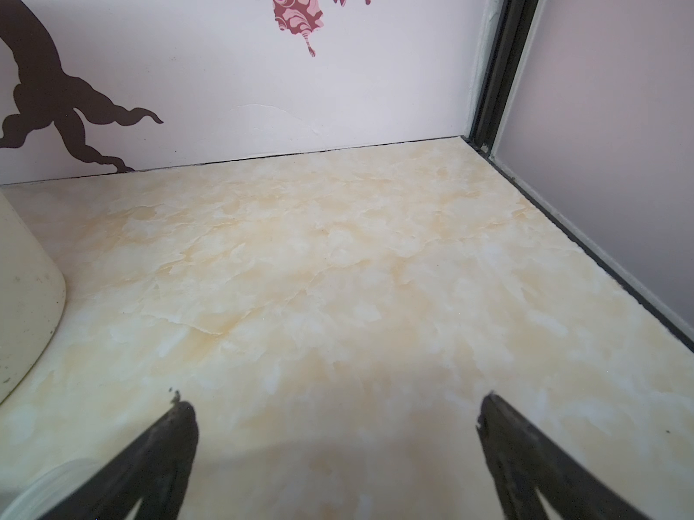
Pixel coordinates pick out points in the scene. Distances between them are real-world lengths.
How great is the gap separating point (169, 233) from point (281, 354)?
18.6cm

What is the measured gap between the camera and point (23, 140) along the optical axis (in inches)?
15.05

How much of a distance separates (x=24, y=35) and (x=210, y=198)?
286 mm

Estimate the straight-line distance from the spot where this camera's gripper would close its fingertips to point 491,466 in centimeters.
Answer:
5.2

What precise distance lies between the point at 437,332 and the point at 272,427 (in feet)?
0.41

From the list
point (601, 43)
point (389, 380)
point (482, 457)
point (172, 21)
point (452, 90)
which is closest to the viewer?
point (482, 457)

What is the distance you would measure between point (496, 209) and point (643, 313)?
0.14 meters

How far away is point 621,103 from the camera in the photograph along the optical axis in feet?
0.95

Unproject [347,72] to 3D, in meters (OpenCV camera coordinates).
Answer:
(0.000, -0.253, 0.409)

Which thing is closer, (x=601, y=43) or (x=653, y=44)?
(x=653, y=44)

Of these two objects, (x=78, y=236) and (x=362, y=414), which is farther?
(x=78, y=236)

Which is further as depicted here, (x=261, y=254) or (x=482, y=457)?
(x=261, y=254)

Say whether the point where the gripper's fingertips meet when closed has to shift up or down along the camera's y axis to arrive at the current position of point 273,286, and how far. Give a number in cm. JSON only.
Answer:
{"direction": "up", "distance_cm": 2.6}

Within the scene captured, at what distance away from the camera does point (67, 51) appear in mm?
338

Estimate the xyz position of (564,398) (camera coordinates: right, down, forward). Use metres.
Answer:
(0.131, 0.078, 0.184)

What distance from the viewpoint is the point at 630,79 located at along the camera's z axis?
0.916ft

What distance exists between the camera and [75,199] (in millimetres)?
343

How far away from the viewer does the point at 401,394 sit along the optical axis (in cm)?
18.5

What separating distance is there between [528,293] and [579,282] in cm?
4.6

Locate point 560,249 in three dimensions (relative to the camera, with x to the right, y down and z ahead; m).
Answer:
(0.193, -0.010, 0.272)

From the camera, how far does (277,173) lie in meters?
0.38

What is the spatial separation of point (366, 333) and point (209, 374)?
109 mm

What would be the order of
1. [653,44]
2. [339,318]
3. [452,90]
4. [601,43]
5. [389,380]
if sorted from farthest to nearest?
[452,90]
[601,43]
[653,44]
[339,318]
[389,380]

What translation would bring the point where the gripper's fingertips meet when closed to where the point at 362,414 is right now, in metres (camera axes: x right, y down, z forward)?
(0.013, 0.039, 0.081)

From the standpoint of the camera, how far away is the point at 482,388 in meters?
0.19

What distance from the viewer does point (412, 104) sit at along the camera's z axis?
1.475 feet

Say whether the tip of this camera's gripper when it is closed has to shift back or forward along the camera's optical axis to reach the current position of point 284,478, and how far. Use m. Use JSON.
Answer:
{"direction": "forward", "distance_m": 0.060}
